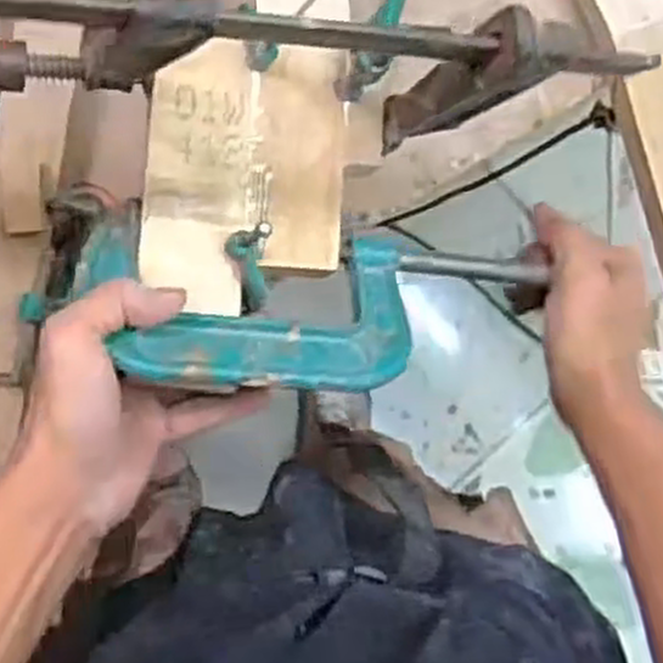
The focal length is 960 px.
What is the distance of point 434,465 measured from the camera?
1.394 meters

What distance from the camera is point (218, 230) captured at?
49.1cm

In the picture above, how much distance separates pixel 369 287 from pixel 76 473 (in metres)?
0.181

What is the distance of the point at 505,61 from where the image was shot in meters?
0.410

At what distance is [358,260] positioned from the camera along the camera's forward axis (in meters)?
0.524

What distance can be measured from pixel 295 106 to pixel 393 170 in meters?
0.197

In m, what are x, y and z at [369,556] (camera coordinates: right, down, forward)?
(0.016, 0.107, 0.495)

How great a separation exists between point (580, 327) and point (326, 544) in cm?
17.7

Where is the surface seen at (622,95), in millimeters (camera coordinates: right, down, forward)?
(211, -174, 702)

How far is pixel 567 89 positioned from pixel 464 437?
0.757m

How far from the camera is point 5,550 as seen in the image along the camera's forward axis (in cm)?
40.6

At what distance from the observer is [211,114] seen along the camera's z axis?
0.494 metres

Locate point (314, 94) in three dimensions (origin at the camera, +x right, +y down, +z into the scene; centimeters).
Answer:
(-0.9, -13.0, 51.2)

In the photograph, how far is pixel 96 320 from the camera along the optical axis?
0.431 m

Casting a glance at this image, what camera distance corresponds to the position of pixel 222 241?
491mm

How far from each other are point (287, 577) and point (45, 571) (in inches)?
4.45

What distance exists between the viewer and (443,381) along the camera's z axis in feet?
4.569
